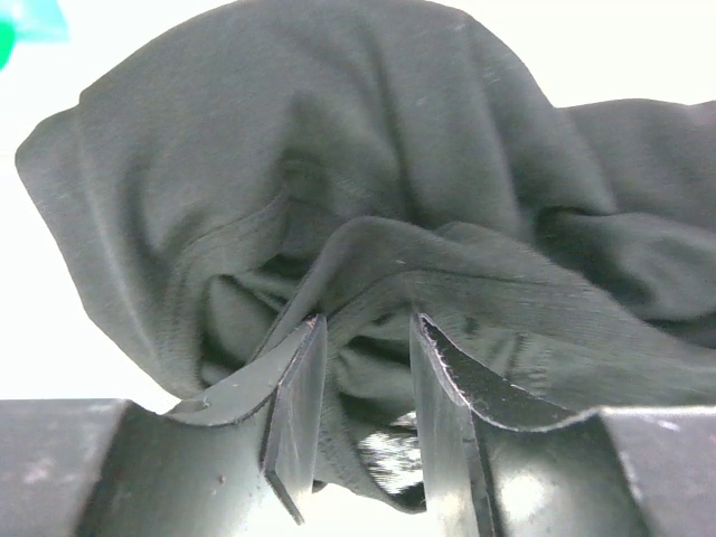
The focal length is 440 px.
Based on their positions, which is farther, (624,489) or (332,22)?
(332,22)

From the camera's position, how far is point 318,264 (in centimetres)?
13.5

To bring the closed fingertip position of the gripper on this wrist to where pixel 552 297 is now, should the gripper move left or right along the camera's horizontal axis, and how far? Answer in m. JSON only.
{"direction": "right", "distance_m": 0.052}

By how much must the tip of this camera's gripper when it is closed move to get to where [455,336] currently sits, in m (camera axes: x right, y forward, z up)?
(0.031, 0.002, -0.004)

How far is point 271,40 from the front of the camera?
0.120m

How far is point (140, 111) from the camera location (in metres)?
0.124

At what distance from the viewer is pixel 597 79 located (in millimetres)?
164

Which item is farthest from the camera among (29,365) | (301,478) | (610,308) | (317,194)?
(29,365)

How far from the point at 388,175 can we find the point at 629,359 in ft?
0.307

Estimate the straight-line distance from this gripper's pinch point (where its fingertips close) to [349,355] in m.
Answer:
0.023

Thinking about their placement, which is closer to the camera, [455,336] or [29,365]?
[455,336]

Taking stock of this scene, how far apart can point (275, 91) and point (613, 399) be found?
15.7cm

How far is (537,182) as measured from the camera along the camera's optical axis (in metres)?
0.135

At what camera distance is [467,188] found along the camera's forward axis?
0.131m

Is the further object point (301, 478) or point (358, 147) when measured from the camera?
point (358, 147)

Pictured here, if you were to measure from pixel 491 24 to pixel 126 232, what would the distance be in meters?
0.145

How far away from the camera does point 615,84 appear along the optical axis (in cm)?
16.5

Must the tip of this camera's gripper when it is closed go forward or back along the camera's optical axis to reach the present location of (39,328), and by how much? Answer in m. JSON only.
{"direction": "forward", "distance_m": 0.054}

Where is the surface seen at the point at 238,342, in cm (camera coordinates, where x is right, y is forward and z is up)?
(-4.7, 16.6, -2.8)

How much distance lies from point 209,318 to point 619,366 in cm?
14.4

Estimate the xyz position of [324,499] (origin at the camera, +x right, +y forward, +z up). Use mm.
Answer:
(-21, 233, -123)

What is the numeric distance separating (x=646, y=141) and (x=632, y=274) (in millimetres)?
45

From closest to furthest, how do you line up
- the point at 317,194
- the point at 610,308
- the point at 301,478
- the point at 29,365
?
the point at 301,478 → the point at 610,308 → the point at 317,194 → the point at 29,365

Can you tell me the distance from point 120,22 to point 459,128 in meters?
0.133

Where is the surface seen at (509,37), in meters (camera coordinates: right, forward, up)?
(0.054, 0.160, 0.086)

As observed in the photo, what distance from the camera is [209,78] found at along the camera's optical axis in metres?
0.121

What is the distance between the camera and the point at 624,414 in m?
0.033
